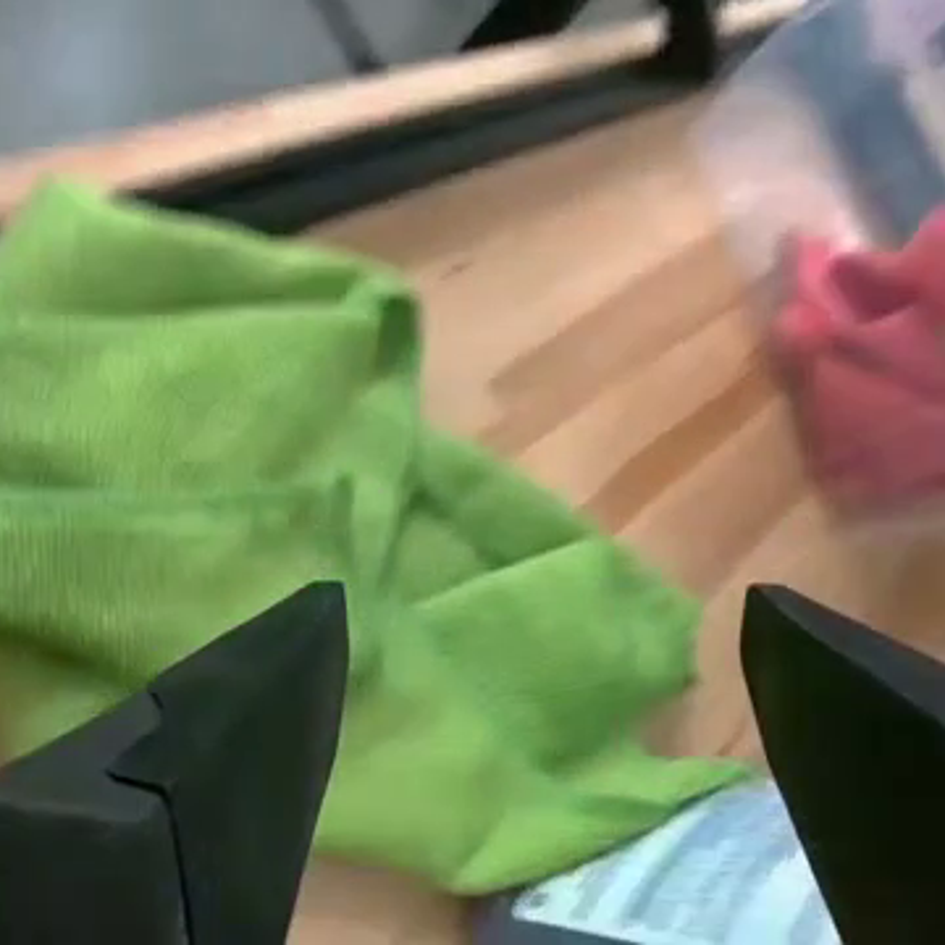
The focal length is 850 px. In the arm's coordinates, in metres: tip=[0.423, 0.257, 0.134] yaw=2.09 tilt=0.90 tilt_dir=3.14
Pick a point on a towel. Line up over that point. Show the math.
Towel: at (263, 513)
Going straight down, the gripper lands at: (241, 729)
Gap right in the picture ≈ -0.011 m (as if seen from straight overhead; perspective puts the point's pixel right of the landing spot)
Gap up in the picture ≈ 0.045 m
Picture right, in the arm's axes = (cos(yaw), sin(yaw)) = (cos(2.09), sin(2.09)) = (-0.496, 0.868)
Picture up, in the arm's axes = (-sin(yaw), cos(yaw)) = (-0.868, -0.496)
Move = gap right · picture right + gap up · picture up = -0.011 · (-0.496, 0.868) + 0.045 · (-0.868, -0.496) = (-0.034, -0.032) m
Target = tip + move = (0.423, 0.257) + (-0.034, -0.032) = (0.389, 0.225) m
Distance to move = √((-0.034)² + (-0.032)²) = 0.047 m
Lined up before the move (within 0.02 m)? 0.047 ≥ 0.02, so no
